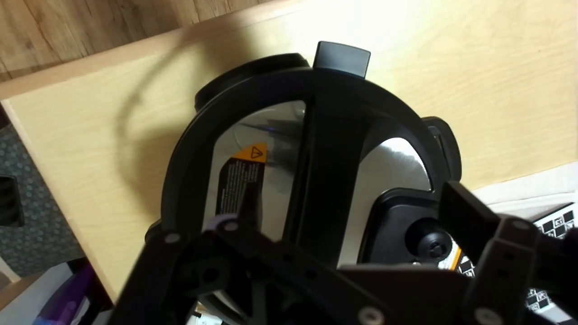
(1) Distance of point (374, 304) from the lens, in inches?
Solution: about 3.0 inches
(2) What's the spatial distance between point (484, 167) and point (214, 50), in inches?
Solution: about 19.1 inches
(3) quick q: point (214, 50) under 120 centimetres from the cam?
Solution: yes
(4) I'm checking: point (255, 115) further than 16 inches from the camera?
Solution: no
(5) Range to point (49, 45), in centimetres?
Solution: about 118.2 centimetres
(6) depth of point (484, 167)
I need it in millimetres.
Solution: about 568 millimetres
